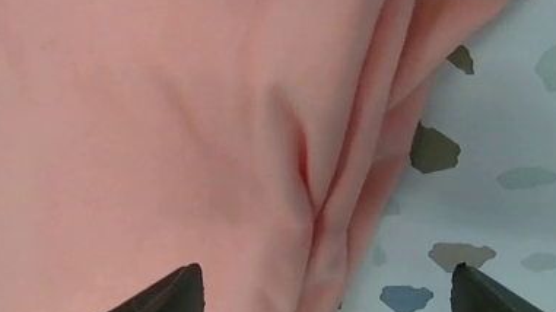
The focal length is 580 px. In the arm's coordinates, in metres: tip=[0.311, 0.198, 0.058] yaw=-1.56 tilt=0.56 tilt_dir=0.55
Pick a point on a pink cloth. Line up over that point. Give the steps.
Pink cloth: pixel (136, 64)
Going straight down, the gripper lands at: (362, 226)
Error right in the image ≈ -0.066 m
Error up in the image ≈ 0.049 m
Image right, in the arm's axes = (cos(yaw), sin(yaw)) = (cos(-1.56), sin(-1.56)) = (0.011, -1.000)
Image up, in the arm's axes = (-sin(yaw), cos(yaw)) = (1.000, 0.011)
Move = error right * image right + error up * image up = -0.066 * (0.011, -1.000) + 0.049 * (1.000, 0.011) = (0.048, 0.067) m
Target = tip + move = (0.311, 0.198) + (0.048, 0.067) = (0.359, 0.265) m
Length of the move = sqrt(0.048^2 + 0.067^2) = 0.082 m
Lined up before moving (within 0.02 m)? 0.082 >= 0.02, so no
